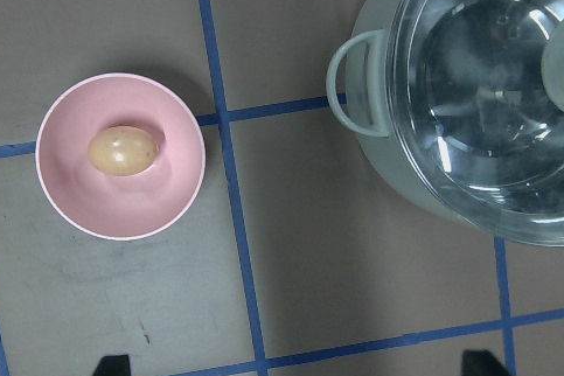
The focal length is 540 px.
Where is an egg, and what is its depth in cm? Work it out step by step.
Pixel: (123, 151)
Endpoints: (88, 151), (158, 151)
Size in the image = 158 - 88 = 70 px
Physical size ≈ 5.6 cm
Distance = focal length × physical size / size in the image = 540 × 5.6 / 70 = 43.2 cm
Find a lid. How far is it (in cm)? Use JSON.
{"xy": [505, 63], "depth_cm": 45.3}
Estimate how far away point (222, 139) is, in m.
0.49
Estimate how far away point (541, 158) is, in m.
0.44
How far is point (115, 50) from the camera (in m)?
0.48
